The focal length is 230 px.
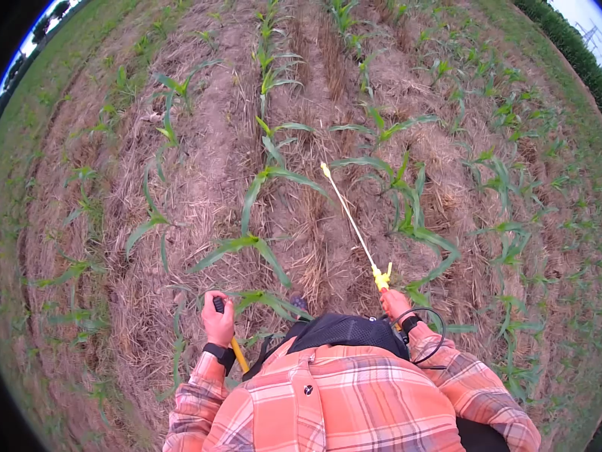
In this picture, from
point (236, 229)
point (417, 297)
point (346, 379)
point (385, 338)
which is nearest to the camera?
point (346, 379)

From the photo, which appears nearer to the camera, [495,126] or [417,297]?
[417,297]

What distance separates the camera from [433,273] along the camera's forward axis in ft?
3.094

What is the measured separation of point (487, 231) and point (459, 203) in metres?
0.392

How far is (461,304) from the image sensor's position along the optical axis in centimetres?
113.5

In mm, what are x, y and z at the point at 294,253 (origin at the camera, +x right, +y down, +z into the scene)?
(-34, 149, 1261)

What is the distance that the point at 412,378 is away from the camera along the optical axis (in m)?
0.207

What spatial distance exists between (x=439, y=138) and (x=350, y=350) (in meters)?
1.707

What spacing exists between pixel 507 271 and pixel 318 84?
2.053 m

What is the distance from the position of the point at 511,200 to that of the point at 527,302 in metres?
0.921

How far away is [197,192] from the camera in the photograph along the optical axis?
119.8cm

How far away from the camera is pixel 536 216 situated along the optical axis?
123.9 centimetres

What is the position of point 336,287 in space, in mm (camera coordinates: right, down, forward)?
(189, 330, 1206)

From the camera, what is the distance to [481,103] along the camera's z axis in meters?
1.664

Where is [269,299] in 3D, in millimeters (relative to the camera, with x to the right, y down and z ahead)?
(-145, 329, 1008)

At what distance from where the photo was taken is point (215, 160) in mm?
1262

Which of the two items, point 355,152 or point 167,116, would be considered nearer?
point 167,116

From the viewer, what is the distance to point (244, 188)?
1281mm

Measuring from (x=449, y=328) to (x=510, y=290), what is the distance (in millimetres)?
1035

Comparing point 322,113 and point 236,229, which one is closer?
point 236,229

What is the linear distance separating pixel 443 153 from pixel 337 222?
93.6cm

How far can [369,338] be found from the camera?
34.3cm

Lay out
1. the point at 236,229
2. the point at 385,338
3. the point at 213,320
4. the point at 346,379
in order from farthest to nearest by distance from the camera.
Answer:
the point at 236,229 → the point at 213,320 → the point at 385,338 → the point at 346,379
